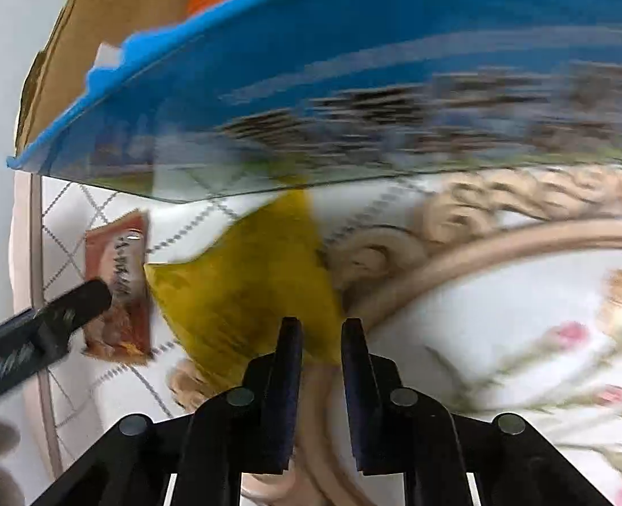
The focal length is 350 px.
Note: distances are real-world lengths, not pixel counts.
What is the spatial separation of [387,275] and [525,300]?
5.6 cm

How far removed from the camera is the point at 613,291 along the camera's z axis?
0.310ft

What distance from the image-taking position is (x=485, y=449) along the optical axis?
63 mm

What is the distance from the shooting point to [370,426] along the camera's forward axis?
0.237 ft

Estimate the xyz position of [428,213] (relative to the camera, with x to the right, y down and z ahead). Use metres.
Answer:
(0.047, -0.016, 0.133)

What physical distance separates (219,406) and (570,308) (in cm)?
12.1

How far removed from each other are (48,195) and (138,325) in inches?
6.71

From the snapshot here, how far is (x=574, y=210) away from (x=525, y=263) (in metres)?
0.029

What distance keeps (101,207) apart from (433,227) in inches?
8.19

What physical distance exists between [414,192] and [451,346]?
6.3 cm

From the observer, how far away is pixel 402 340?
13.2 cm

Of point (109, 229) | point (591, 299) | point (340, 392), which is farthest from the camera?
point (109, 229)

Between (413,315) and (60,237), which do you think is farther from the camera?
(60,237)

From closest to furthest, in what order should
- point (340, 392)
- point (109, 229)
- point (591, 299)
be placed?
point (591, 299), point (340, 392), point (109, 229)

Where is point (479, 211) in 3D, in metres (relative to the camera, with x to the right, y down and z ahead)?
(0.065, -0.016, 0.124)

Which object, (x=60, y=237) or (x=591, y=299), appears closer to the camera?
(x=591, y=299)

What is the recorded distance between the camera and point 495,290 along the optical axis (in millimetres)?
118

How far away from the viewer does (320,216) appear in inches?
5.92

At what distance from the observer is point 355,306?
5.53 inches

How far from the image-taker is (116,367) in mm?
182

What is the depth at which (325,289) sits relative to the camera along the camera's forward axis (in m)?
0.140

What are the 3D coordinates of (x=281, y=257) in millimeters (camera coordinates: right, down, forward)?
(-12, 2, 143)

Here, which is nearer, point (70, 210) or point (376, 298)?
point (376, 298)
